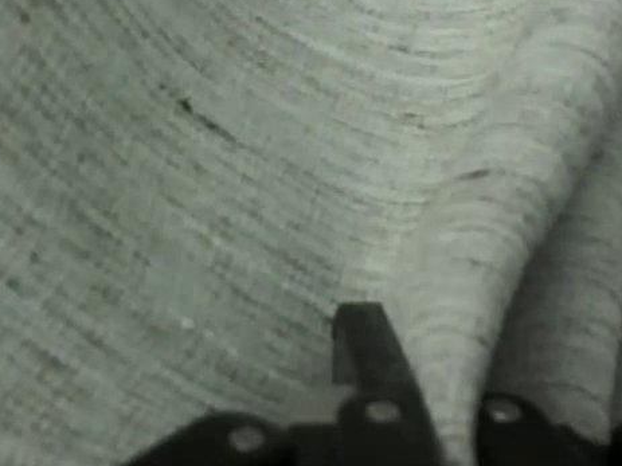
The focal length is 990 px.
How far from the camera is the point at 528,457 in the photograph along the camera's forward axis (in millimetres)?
120

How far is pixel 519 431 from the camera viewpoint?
0.127 metres

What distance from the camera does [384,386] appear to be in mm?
137

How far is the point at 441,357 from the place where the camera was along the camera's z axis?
144 millimetres

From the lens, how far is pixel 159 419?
18.6cm

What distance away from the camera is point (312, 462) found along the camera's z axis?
0.409ft

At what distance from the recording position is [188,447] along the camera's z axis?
118 millimetres
